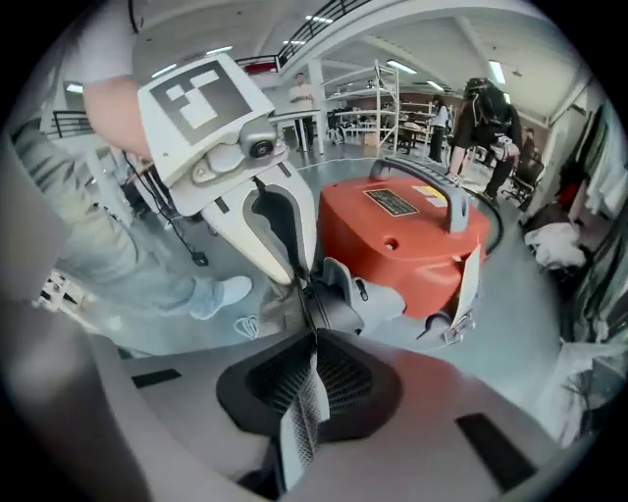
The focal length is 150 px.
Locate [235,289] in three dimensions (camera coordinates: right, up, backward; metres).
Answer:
(-0.338, -0.153, -0.579)

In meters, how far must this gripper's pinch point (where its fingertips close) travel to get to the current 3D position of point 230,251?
0.873

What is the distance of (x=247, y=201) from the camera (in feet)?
0.339

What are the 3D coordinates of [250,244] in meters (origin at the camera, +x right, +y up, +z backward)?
(-0.047, 0.007, -0.104)

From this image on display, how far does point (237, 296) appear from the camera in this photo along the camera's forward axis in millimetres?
574

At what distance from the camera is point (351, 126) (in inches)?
112.54

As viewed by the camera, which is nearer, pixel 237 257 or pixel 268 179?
pixel 268 179

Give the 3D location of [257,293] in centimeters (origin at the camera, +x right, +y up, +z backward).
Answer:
(-24.4, -16.9, -59.4)

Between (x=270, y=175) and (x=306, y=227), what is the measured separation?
0.181 feet

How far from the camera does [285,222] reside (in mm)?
139

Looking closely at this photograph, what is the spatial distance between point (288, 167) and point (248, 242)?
0.076 metres

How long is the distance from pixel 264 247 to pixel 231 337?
56.2 centimetres

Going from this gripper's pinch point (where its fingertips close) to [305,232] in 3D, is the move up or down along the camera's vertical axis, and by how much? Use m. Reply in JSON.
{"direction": "up", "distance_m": 0.072}

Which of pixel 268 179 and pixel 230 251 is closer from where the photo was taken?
pixel 268 179

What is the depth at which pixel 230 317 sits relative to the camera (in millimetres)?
528

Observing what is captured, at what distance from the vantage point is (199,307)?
1.527ft

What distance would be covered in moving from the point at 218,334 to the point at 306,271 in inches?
23.52

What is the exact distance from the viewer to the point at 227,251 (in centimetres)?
82.2

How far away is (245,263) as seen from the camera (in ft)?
2.382

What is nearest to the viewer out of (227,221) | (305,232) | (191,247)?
(227,221)

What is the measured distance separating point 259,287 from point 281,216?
1.805 feet

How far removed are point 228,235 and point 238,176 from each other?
0.145 feet

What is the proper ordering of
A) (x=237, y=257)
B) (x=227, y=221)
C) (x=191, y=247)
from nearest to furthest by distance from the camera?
(x=227, y=221) < (x=237, y=257) < (x=191, y=247)

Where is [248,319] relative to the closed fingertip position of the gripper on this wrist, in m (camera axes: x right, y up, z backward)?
(-0.248, -0.198, -0.406)

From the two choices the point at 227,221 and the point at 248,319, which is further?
the point at 248,319

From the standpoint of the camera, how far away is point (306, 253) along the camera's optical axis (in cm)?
13.0
